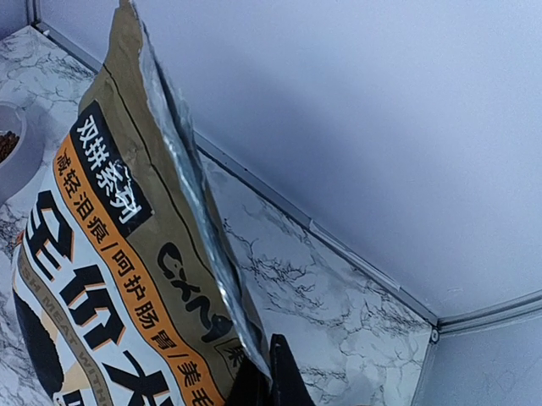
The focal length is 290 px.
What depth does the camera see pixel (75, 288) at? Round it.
0.12 metres
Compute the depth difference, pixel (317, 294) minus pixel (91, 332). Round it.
0.31 metres
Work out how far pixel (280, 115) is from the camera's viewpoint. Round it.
0.39 metres
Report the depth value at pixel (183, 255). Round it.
0.10 metres
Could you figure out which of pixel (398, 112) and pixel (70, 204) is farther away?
Pixel (398, 112)
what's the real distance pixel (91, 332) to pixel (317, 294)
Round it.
0.36 metres
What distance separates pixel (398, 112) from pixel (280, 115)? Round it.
0.16 metres
